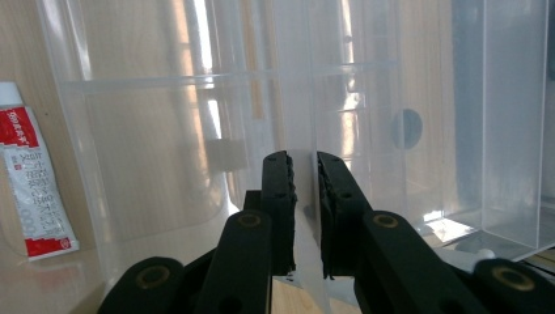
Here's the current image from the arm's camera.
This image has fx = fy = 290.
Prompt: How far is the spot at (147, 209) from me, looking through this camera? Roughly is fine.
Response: 248mm

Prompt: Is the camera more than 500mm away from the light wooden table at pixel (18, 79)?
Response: nope

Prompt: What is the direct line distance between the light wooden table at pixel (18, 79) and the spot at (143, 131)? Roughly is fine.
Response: 93mm

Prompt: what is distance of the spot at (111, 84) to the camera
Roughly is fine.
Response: 224mm

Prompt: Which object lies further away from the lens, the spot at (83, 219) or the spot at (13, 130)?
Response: the spot at (83, 219)

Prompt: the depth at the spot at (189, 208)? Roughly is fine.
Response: 259mm

